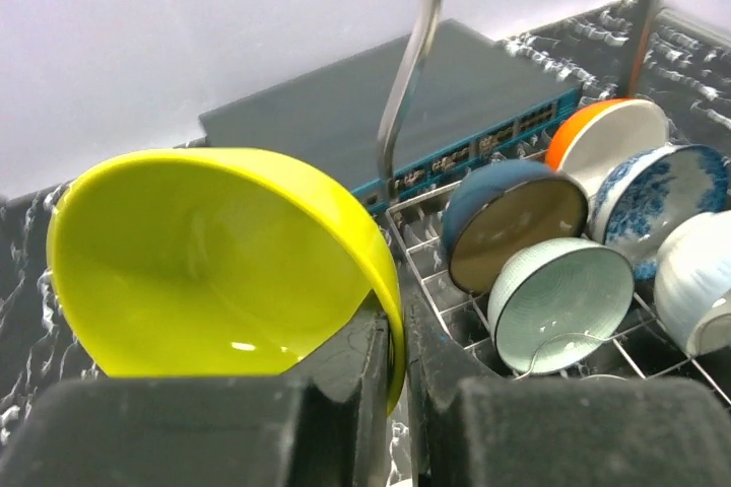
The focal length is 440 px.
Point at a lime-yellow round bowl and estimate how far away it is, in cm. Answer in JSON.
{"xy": [219, 254], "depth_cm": 16.9}
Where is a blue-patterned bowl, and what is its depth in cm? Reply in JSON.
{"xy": [664, 187], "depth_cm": 37.5}
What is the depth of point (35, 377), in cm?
42.2
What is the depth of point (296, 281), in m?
0.18
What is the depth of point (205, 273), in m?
0.17
